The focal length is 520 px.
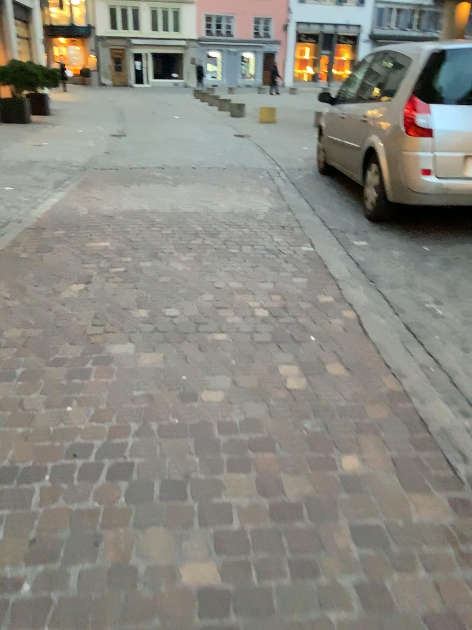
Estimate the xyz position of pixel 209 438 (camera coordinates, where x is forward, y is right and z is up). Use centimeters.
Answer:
(199, -10, -50)

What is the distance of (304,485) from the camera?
1771 mm

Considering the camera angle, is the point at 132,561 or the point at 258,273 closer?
the point at 132,561

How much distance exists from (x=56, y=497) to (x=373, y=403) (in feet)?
4.36

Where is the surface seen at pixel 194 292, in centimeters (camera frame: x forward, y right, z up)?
(331, -26, 10)

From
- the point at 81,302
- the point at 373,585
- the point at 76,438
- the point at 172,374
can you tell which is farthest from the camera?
the point at 81,302

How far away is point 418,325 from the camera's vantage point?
301 centimetres

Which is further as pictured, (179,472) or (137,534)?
(179,472)

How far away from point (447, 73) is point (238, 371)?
131 inches

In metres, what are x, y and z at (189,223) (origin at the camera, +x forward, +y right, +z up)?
(4.82, -0.42, 0.78)

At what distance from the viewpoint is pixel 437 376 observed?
8.19ft

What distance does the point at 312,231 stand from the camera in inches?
184

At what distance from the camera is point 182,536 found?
1.55 metres

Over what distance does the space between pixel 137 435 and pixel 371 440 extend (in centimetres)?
90

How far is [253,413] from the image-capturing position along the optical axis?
2152 millimetres

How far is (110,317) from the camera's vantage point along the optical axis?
9.69ft

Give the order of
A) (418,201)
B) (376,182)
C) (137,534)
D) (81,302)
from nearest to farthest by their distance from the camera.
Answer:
(137,534) < (81,302) < (418,201) < (376,182)

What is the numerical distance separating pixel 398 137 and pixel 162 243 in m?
2.21

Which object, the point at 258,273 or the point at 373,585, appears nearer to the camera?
the point at 373,585

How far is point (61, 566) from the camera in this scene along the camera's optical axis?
145cm

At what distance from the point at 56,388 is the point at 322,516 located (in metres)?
1.28

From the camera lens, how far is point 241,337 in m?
2.78

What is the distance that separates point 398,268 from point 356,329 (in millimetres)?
1178
